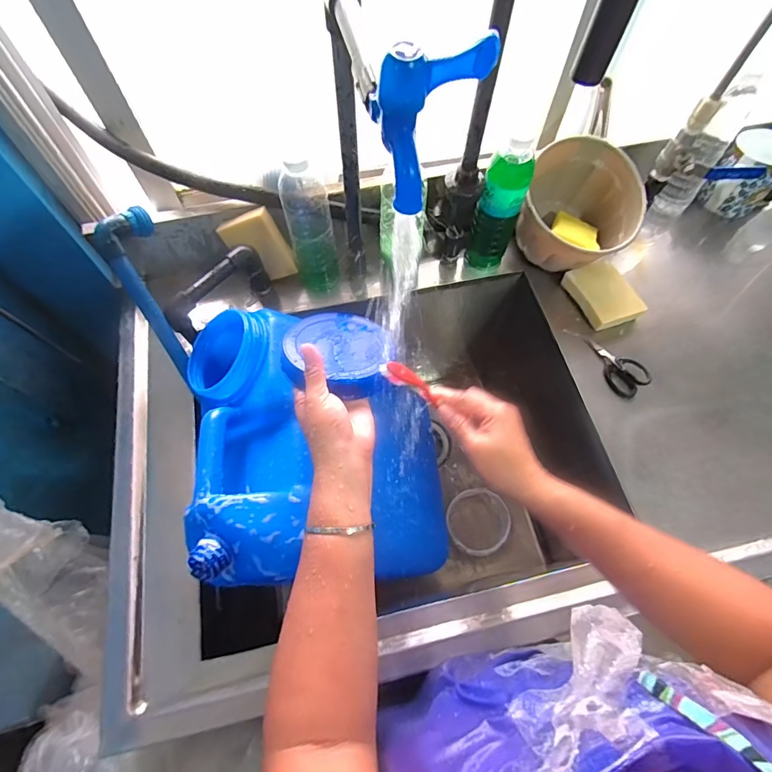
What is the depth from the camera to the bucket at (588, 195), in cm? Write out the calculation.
Opposite edges: (580, 135), (580, 266)
Actual size parallel to the image plane ~ 19.3 cm
Size in the image = 266 - 135 = 131 px
Focal length ~ 420 px
Depth = focal length * actual size / size in the image = 420 * 19.3 / 131 = 61.9 cm
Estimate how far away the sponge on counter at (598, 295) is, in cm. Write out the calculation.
Opposite edges: (582, 267), (624, 323)
Actual size parallel to the image plane ~ 10.3 cm
Size in the image = sqrt((624 - 582)**2 + (323 - 267)**2) = 70 px
Depth = focal length * actual size / size in the image = 420 * 10.3 / 70 = 61.8 cm
